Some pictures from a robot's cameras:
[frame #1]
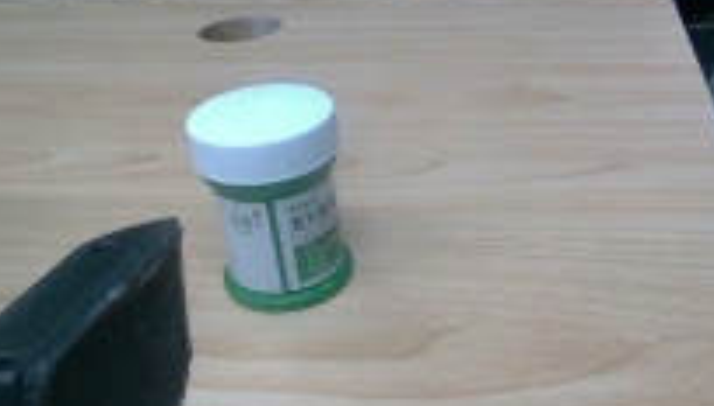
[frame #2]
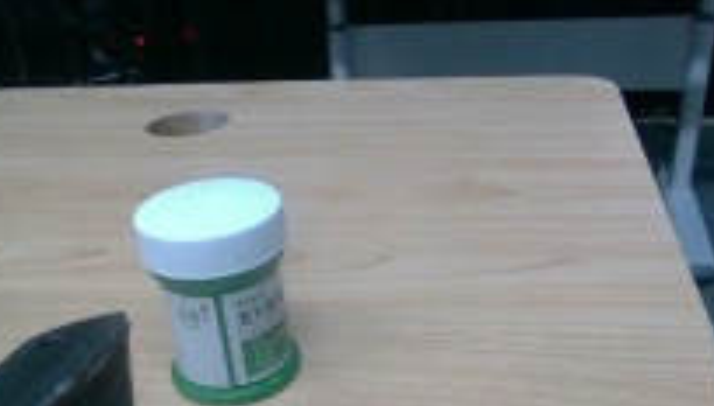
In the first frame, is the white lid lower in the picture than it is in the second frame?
No
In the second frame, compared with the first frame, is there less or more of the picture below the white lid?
Less
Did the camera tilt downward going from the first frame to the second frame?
No
